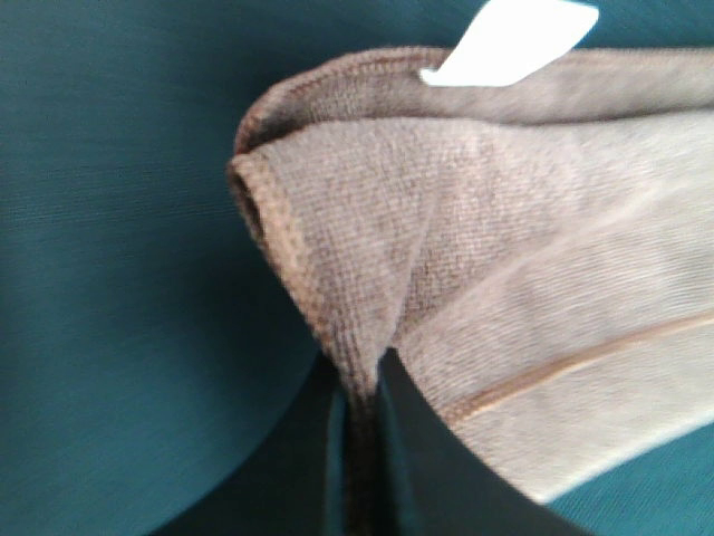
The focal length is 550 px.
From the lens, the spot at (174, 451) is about 19.9 cm away.
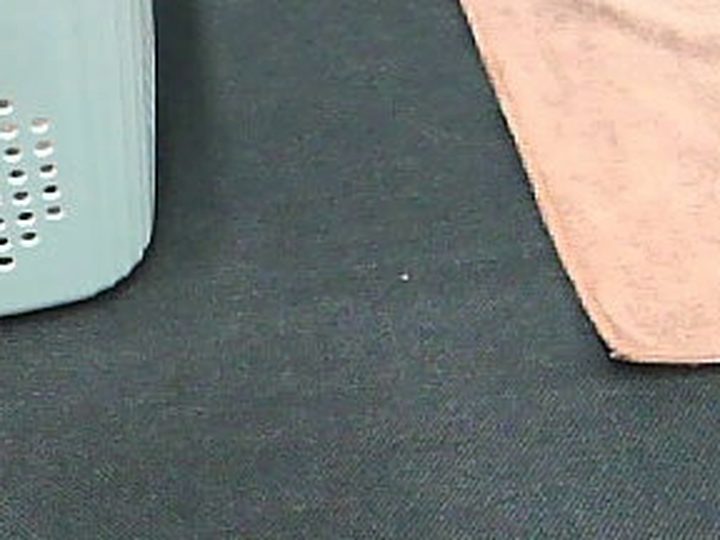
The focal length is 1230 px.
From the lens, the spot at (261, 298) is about 47.7 cm away.
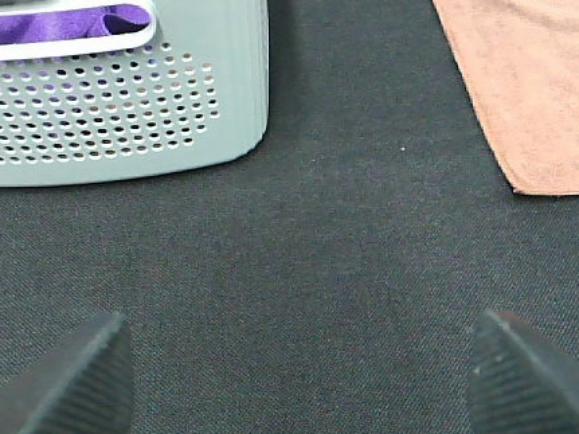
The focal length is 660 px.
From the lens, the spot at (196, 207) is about 45.4 cm away.
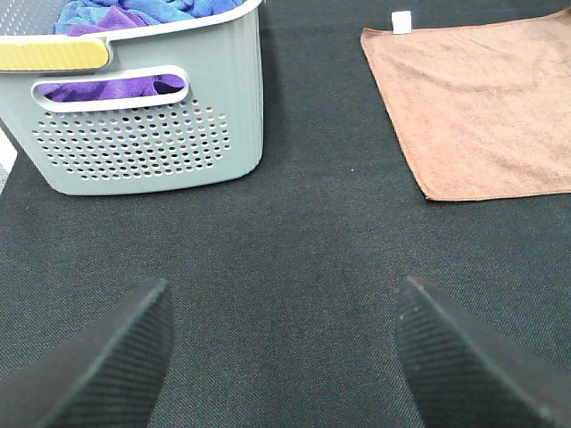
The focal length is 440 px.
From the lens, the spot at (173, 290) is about 39.4 cm away.
